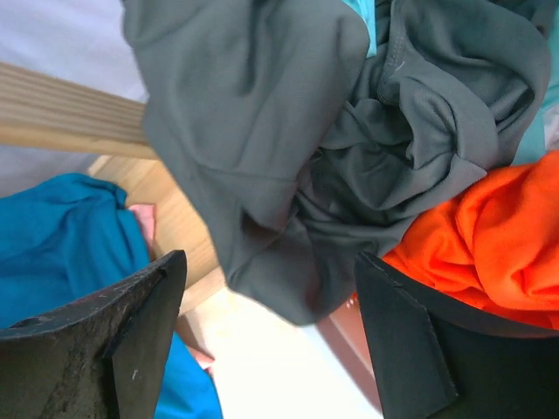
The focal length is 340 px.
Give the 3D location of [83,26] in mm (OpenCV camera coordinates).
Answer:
(-227, -215, 391)

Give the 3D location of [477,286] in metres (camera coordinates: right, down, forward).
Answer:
(0.109, 0.041, 0.187)

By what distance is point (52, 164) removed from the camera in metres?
0.532

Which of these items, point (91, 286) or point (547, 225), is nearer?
point (547, 225)

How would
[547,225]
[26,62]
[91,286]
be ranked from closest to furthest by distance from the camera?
[547,225], [26,62], [91,286]

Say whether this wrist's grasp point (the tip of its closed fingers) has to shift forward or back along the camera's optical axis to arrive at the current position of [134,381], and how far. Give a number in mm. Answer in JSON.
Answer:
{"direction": "back", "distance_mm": 54}

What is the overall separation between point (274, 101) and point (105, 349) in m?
0.137

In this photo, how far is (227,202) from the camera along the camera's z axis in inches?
7.49

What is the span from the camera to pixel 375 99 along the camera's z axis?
24.9 centimetres

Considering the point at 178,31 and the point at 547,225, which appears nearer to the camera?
the point at 547,225

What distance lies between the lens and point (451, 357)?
6.9 cm

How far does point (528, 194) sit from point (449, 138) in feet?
0.153

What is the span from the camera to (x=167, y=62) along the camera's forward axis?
0.185m

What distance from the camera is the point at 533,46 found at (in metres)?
0.185

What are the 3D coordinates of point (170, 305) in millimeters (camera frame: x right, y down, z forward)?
(-41, 35, 129)

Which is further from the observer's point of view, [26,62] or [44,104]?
[26,62]

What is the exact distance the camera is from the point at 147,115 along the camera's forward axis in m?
0.209

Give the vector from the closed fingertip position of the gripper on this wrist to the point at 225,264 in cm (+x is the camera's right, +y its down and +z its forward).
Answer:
(-2.7, 1.0, 4.8)

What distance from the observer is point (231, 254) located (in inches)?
7.54

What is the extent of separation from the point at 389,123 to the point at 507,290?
13.1 cm

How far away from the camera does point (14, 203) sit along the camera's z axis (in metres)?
0.490

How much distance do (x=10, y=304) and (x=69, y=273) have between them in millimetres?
72

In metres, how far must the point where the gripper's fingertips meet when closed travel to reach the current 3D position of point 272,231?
0.047

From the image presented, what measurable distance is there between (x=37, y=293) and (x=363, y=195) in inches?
17.85

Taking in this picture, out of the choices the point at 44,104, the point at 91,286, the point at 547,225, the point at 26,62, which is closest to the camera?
the point at 547,225

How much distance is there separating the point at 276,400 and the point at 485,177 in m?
0.357

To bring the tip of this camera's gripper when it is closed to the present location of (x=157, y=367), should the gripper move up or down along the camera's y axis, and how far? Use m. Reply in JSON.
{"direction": "down", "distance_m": 0.032}
